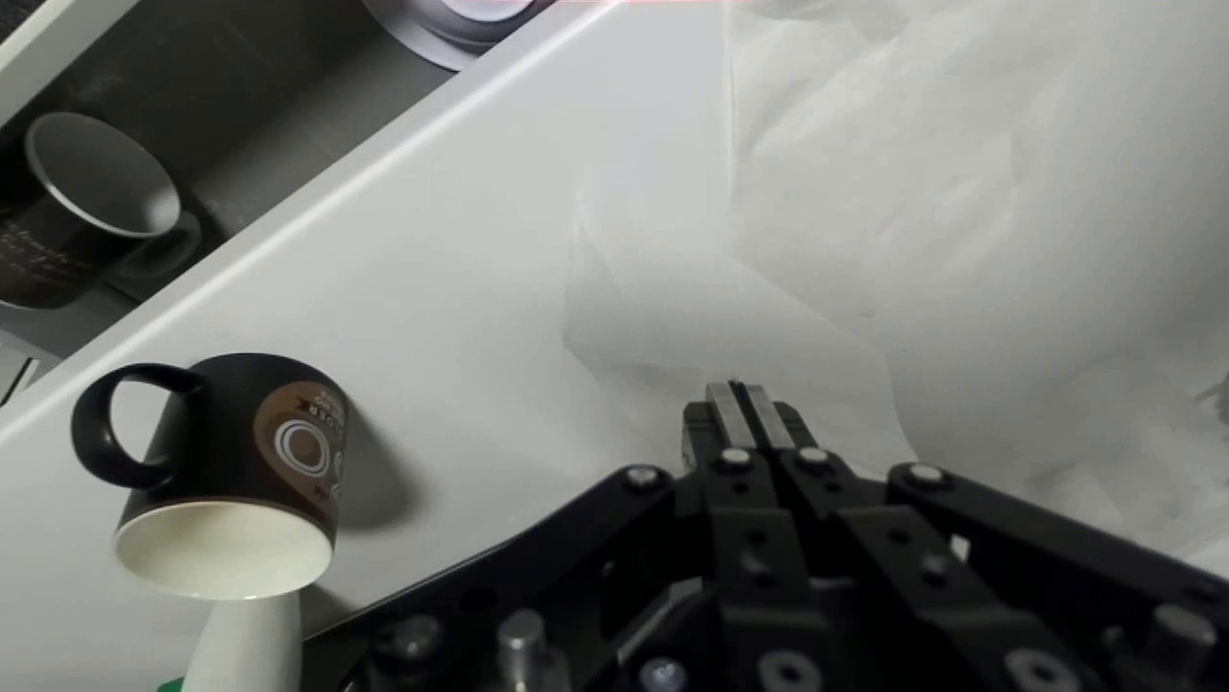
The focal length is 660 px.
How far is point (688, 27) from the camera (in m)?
0.254
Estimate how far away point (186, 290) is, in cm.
31.3
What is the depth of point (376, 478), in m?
0.421
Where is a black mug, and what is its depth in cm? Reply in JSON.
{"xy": [231, 452], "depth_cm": 28.8}
